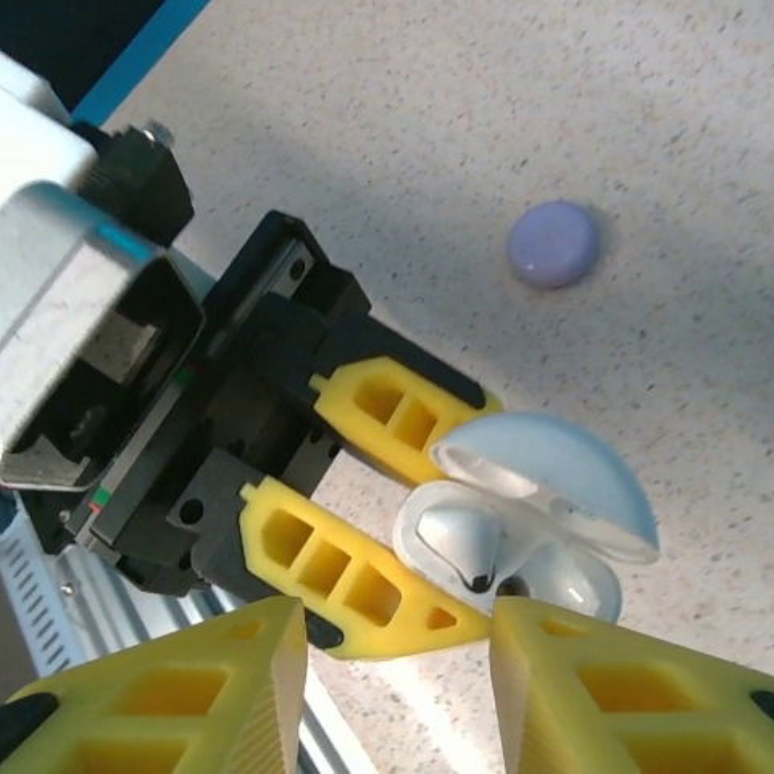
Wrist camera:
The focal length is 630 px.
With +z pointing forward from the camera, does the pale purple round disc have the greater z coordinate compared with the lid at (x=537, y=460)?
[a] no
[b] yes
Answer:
[b] yes
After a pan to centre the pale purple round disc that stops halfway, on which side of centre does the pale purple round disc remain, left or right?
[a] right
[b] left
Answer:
[a] right
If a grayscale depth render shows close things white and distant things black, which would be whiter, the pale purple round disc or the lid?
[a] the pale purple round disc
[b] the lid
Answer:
[b] the lid
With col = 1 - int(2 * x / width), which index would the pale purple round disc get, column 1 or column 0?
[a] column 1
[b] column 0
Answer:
[b] column 0
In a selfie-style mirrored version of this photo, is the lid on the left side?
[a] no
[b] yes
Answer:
[b] yes
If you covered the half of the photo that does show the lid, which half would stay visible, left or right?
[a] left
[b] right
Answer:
[a] left
